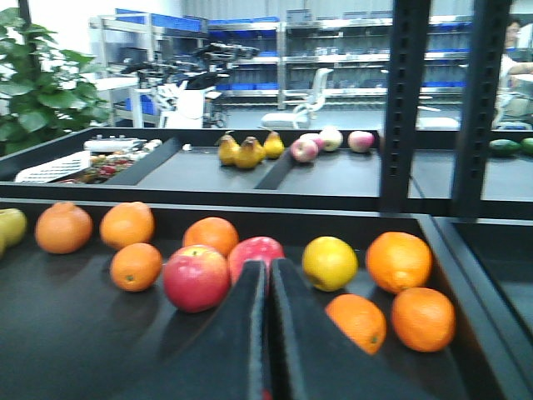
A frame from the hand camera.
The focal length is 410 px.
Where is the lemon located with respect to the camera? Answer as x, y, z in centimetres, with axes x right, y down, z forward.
(9.1, 11.2, 61.2)

